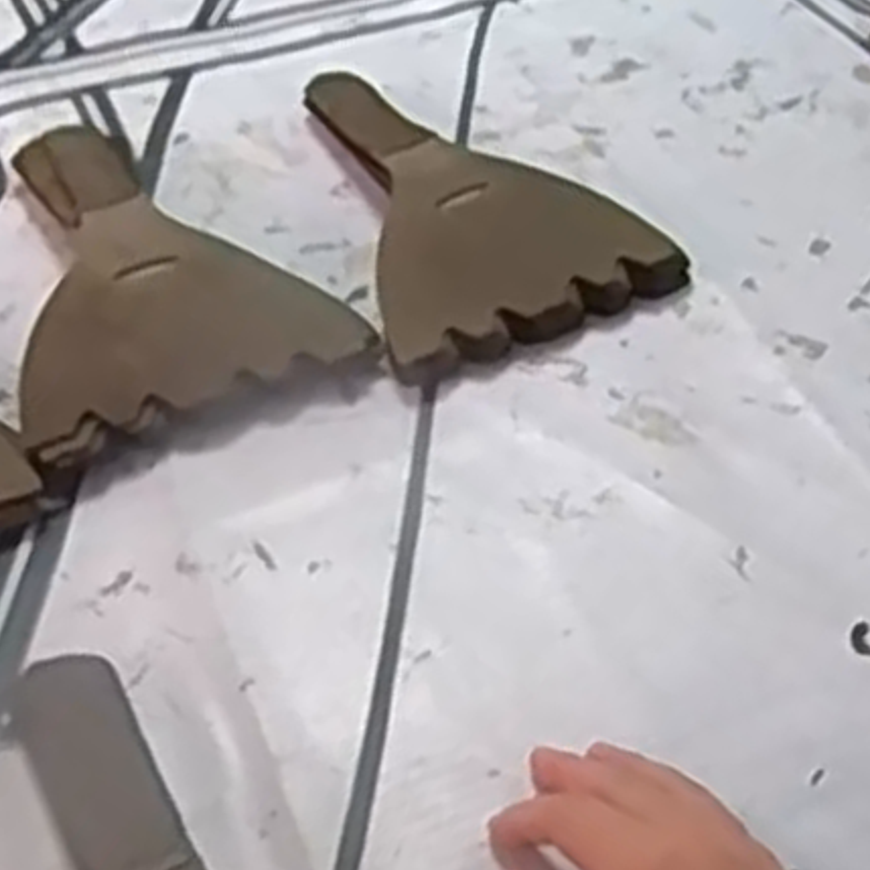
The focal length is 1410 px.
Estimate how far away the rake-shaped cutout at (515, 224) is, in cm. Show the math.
Endpoints: (347, 74), (445, 371)
Actual span ≈ 15.7 cm
Apparent span = √((445 - 347)² + (371 - 74)²) = 313 px
Depth = focal length · actual span / apparent span = 1410 · 15.7 / 313 = 70.7 cm
